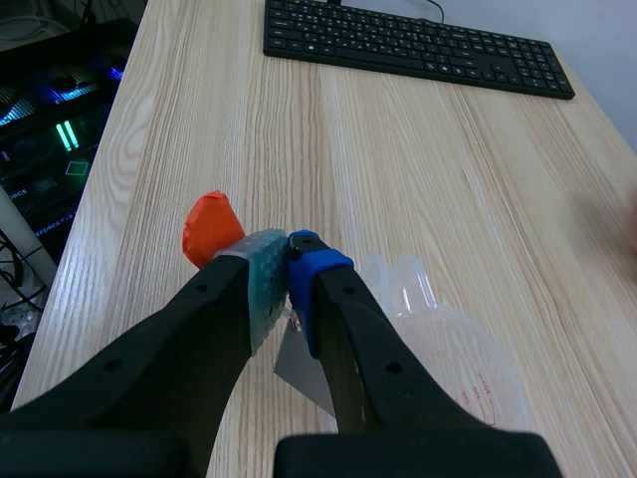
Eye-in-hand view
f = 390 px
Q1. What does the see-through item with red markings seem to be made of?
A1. Clear plastic

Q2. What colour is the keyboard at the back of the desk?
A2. The keyboard is black.

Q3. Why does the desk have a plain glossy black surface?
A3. The desk surface isn't black; it's a pale, light wood colour with visible grain.

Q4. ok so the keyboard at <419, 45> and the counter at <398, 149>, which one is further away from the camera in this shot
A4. The keyboard

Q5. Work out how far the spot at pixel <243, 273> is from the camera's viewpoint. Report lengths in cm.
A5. 9.9 centimetres

